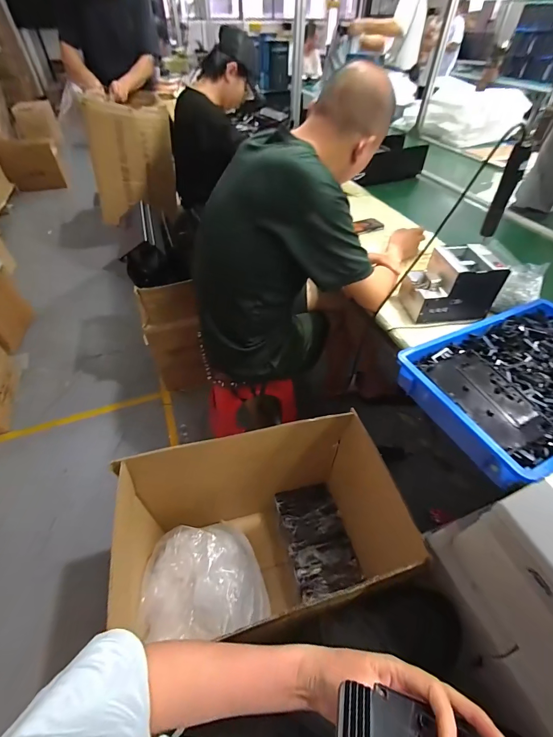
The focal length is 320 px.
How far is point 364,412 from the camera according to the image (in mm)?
1378

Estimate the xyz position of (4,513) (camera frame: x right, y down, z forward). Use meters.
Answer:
(-1.021, 0.544, 1.197)

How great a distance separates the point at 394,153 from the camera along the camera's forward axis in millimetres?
1532

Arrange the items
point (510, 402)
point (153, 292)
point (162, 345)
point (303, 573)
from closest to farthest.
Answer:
point (510, 402), point (303, 573), point (153, 292), point (162, 345)

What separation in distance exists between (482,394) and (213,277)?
26.61 inches

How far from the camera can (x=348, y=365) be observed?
1512 millimetres

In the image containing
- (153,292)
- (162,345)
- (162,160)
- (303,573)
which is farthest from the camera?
(162,160)

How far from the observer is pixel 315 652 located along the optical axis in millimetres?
336

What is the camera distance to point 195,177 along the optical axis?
136.9cm

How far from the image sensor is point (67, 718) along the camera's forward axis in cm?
20.0

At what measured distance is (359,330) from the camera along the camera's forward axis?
1422 mm

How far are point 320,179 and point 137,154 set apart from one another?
1489 millimetres

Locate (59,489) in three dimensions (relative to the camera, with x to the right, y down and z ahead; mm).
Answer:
(-891, 498, 1309)

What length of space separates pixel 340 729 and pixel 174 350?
1420 millimetres

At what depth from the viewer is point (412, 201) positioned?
156.2 centimetres

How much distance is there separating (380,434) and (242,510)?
25.39 inches

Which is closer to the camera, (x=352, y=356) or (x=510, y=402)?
(x=510, y=402)

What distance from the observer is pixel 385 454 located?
1331 mm

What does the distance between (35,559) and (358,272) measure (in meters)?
1.542

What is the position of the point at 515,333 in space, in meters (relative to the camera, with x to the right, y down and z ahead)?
(0.504, -0.074, 0.672)

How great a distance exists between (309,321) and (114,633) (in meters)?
0.885

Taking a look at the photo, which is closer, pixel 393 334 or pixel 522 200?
pixel 393 334

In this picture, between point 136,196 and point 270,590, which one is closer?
point 270,590
